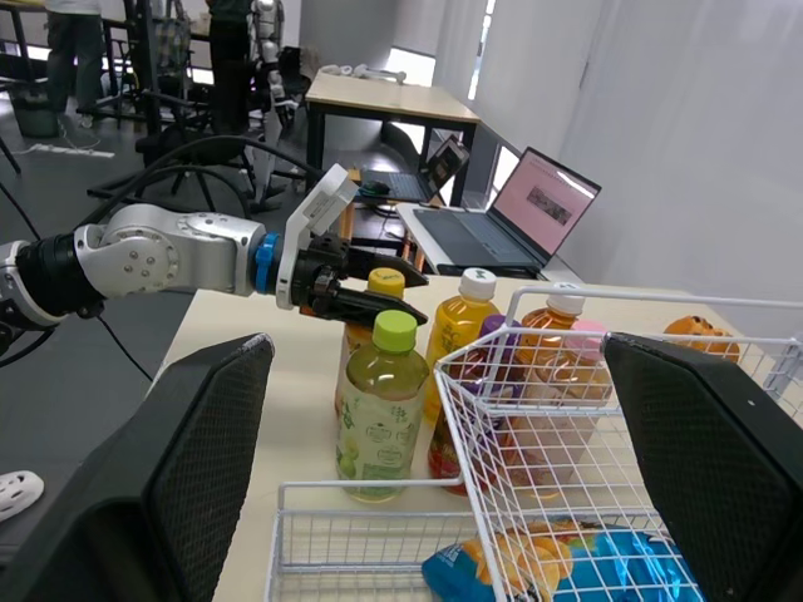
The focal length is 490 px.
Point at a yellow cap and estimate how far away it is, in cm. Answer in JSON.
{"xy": [385, 281], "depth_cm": 40.3}
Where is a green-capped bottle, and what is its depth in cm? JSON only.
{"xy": [385, 373], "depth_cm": 35.0}
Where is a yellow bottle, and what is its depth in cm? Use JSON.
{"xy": [461, 314], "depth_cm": 43.2}
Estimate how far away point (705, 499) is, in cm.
7.1
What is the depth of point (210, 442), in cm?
7.0
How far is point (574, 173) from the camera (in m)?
1.19
